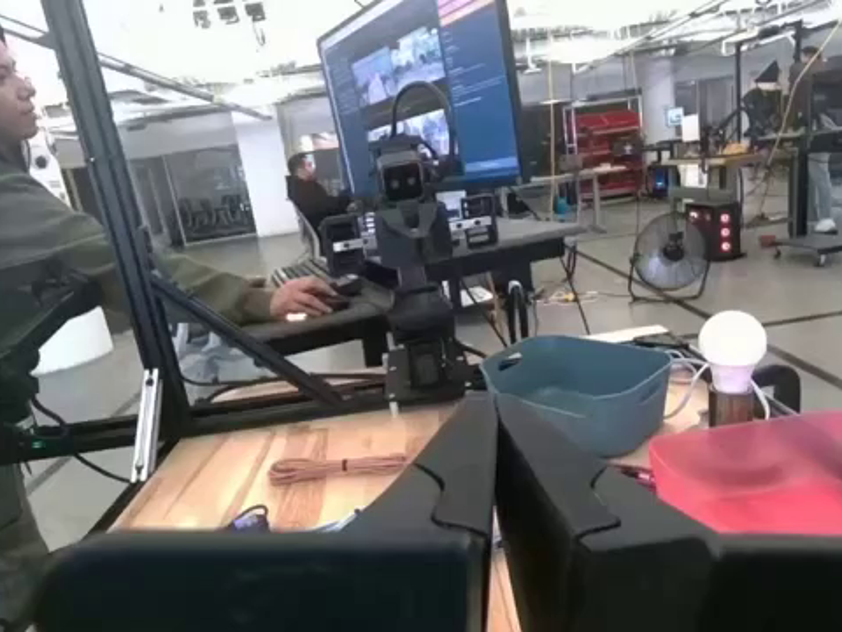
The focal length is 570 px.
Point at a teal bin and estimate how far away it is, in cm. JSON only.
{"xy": [616, 413], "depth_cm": 58.3}
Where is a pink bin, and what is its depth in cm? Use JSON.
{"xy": [811, 474], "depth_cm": 51.3}
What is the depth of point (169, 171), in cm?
456.6
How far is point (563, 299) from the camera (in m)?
4.272
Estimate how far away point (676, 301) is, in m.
4.045
